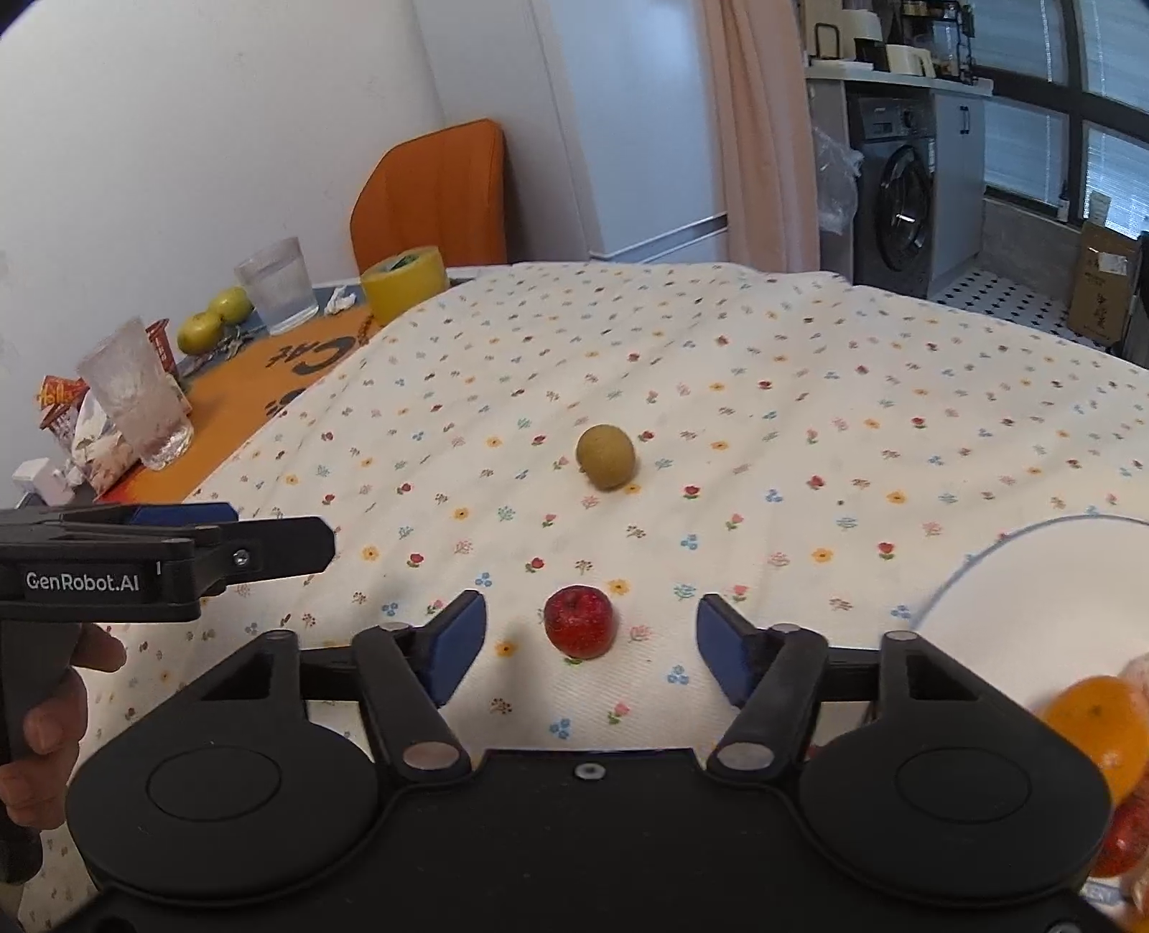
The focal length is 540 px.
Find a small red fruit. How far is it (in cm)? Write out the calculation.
Location: (578, 621)
Edge pixels: (571, 585), (590, 660)
Apparent size = sqrt((590 - 571)^2 + (660 - 585)^2) = 77 px
Actual size ≈ 2.6 cm
Depth = focal length * actual size / apparent size = 540 * 2.6 / 77 = 18.2 cm
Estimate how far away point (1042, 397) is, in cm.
22.2
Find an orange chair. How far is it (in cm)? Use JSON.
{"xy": [430, 193], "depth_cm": 96.9}
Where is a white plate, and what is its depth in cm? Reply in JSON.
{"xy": [1019, 603], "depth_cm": 12.0}
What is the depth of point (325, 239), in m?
1.056
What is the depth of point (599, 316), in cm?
37.0
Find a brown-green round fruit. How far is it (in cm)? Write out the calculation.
Location: (605, 457)
Edge pixels: (593, 426), (620, 488)
Apparent size = sqrt((620 - 593)^2 + (488 - 426)^2) = 68 px
Actual size ≈ 2.9 cm
Depth = focal length * actual size / apparent size = 540 * 2.9 / 68 = 23.0 cm
